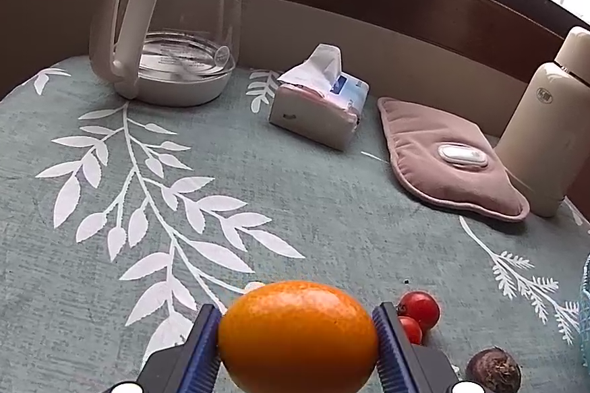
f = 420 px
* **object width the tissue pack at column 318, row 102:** 9.9 cm
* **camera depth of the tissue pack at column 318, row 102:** 43.2 cm
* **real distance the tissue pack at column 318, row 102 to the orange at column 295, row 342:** 36.3 cm
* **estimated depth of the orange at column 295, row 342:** 10.0 cm
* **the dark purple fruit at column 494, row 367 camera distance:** 23.4 cm
